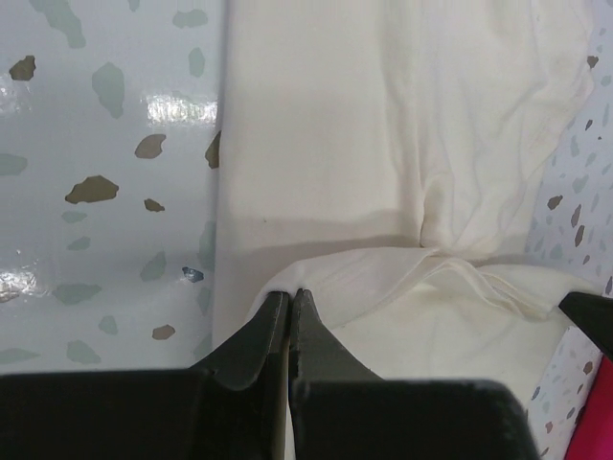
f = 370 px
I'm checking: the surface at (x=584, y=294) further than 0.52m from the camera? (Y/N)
N.

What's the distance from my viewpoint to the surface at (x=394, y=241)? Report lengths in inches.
8.7in.

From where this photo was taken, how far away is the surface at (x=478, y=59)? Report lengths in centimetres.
22.2cm.

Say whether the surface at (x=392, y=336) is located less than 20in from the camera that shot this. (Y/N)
Y.

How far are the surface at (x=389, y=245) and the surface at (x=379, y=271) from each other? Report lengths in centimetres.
3.6cm.

